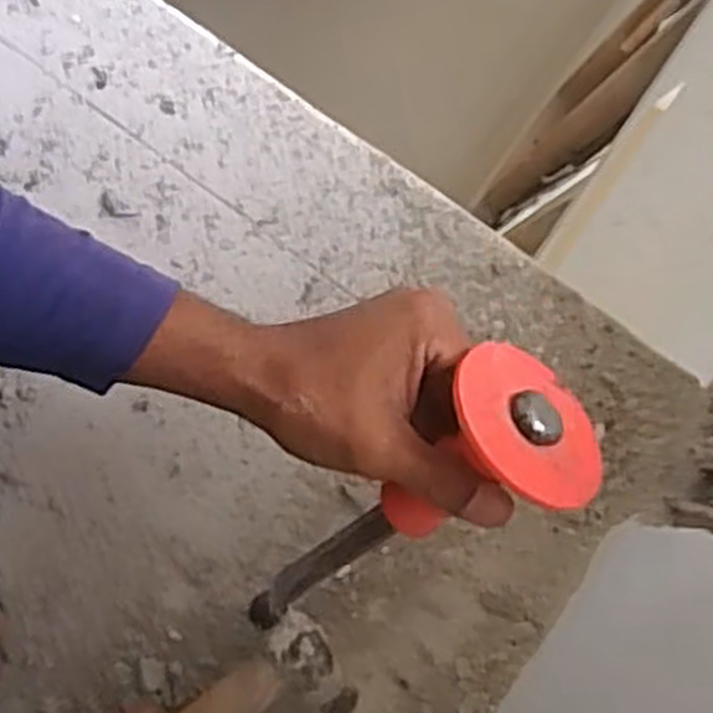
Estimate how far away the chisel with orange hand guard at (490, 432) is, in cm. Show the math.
Edges: (511, 345), (264, 629)
Actual size ≈ 19.5 cm
Size in pixels = √((511 − 264)² + (629 − 345)²) = 376 px
Focal length ≈ 950 px
Distance = focal length × actual size ÷ size in pixels = 950 × 19.5 ÷ 376 = 49.3 cm
